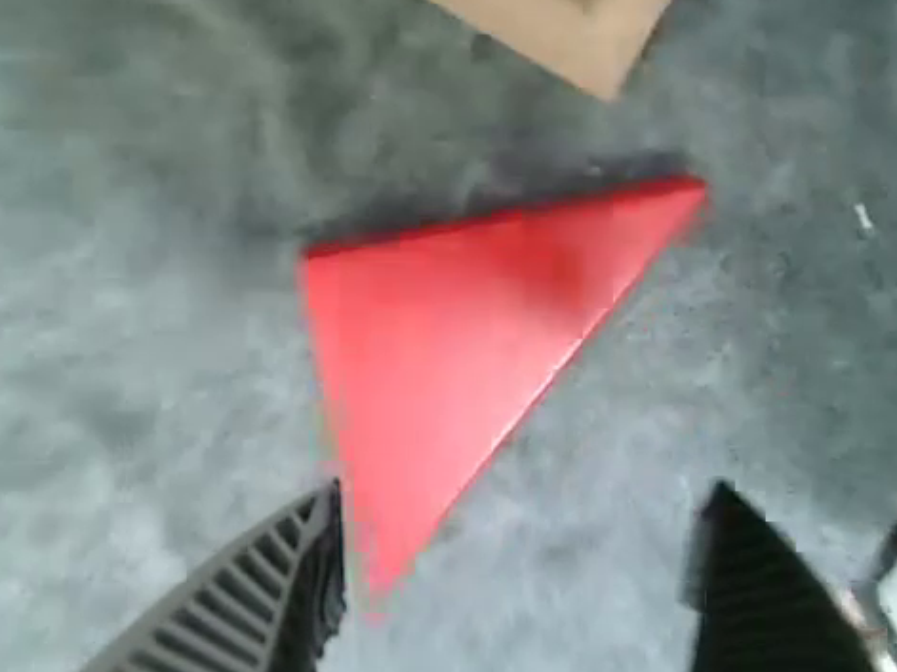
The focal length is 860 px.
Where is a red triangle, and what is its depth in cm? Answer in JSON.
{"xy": [444, 324], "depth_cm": 14.7}
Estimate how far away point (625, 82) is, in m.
0.139
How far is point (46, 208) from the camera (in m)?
0.143
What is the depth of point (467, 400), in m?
0.152
